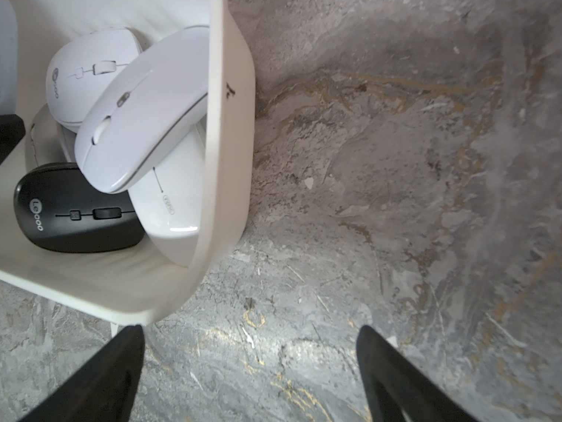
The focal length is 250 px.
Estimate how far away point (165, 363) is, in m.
0.188
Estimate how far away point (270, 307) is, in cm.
15.4
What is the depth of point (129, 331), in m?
0.090
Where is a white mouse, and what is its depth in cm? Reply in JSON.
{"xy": [87, 63], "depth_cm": 17.0}
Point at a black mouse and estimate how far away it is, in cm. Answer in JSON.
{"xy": [70, 217], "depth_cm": 16.6}
